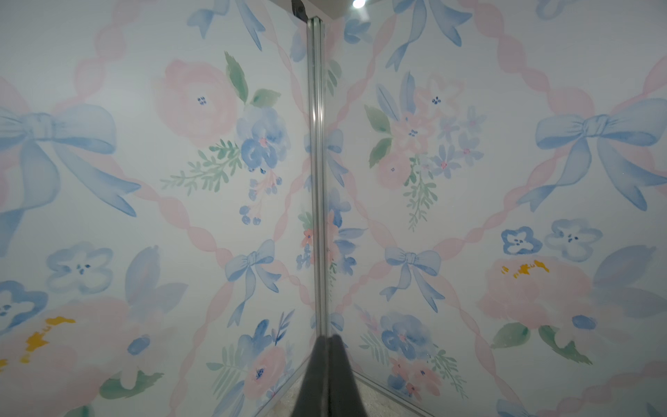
Operator: Given 40 cm, is pixel (454, 251) nearer the camera than that?
Robot: no
Operator: Does pixel (296, 179) sit beyond the 90 cm mark from the camera?
Robot: no
Operator: Say how far pixel (454, 251) is from pixel (437, 210). (in centimetres)
Robot: ~10 cm
Operator: How much greater is the camera distance to pixel (539, 301) than to pixel (604, 116) (centimetres)?
Robot: ~9 cm
Operator: At what distance from the camera does pixel (552, 306) appear (centimetres)?
Robot: ~45 cm
